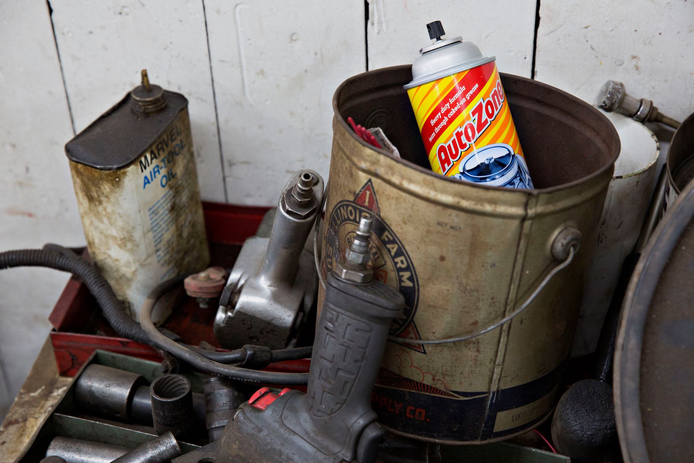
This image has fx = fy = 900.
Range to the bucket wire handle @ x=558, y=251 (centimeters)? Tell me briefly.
76.4 centimeters.
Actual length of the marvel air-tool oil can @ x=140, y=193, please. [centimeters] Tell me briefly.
Around 28.9 centimeters long.
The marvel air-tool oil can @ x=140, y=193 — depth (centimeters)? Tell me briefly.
Looks like 102.4 centimeters.
